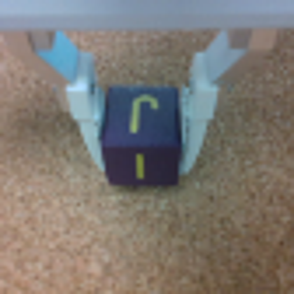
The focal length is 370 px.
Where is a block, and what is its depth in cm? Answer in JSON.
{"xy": [141, 134], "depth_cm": 18.1}
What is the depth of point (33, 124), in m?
0.248
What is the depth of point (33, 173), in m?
0.227
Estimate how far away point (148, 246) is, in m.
0.190
